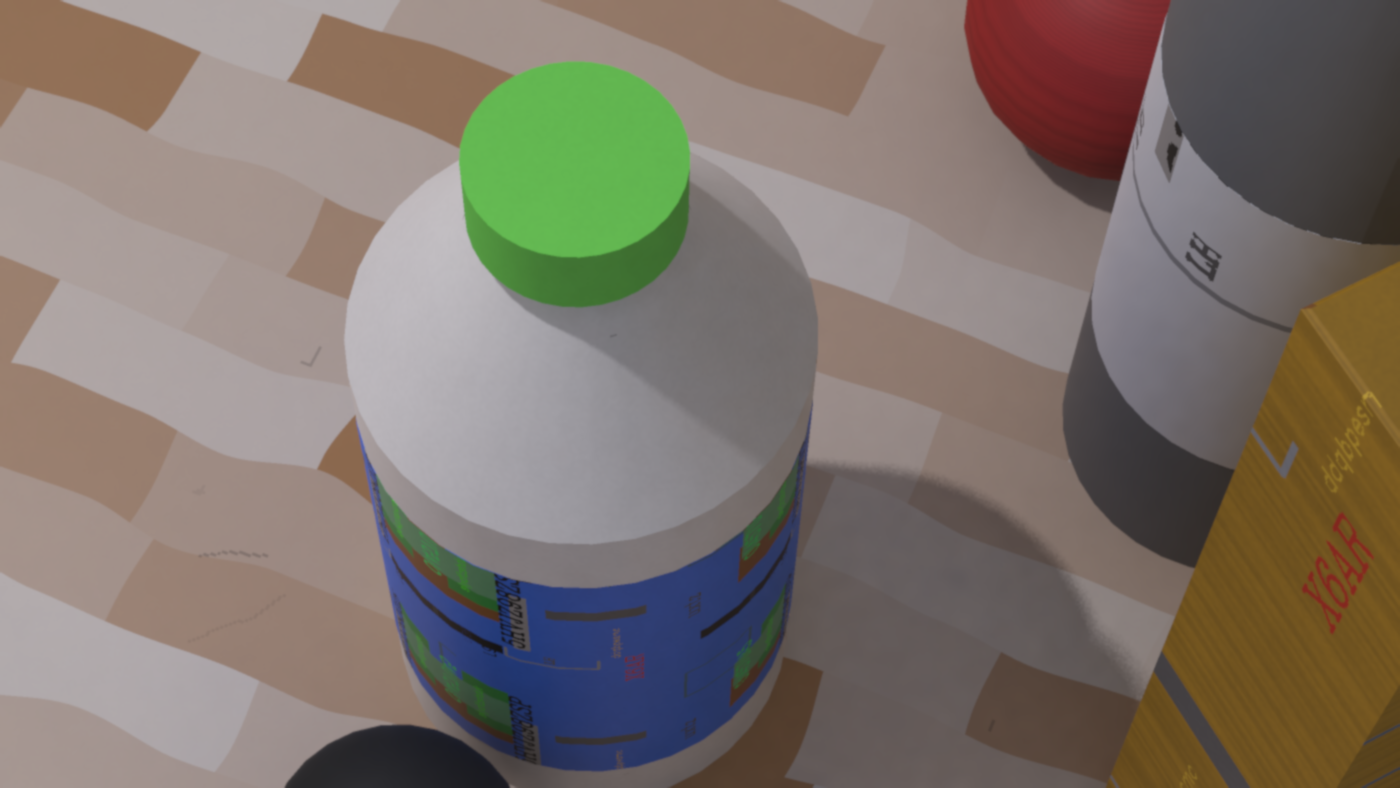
Distance from camera: which is greater, the point at (1159, 778) or the bottle at pixel (586, 435)? The point at (1159, 778)
Checking: how far is the point at (439, 374) from my camera right now? Measure in cm. 39.6 cm
What's the distance to the point at (1150, 39) from the camera position? Measure in cm. 50.7 cm
What's the depth of the point at (45, 687) in this frame? Measure in cm. 50.1 cm
Could you estimate how far the point at (428, 782) is from the camera? Measure in cm. 45.1 cm
